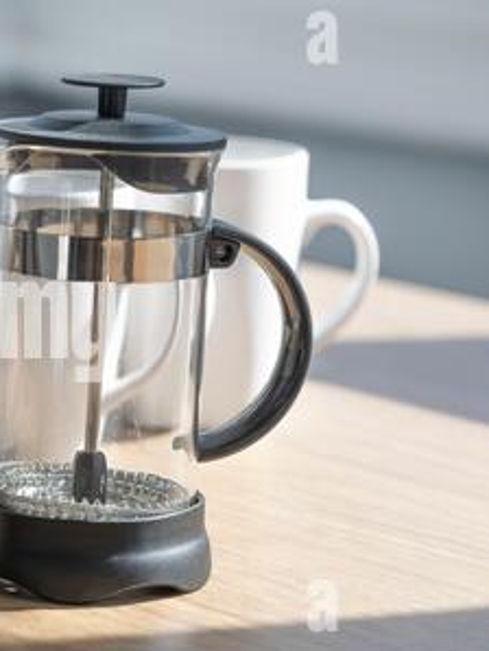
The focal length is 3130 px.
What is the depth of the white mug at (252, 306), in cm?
125.0
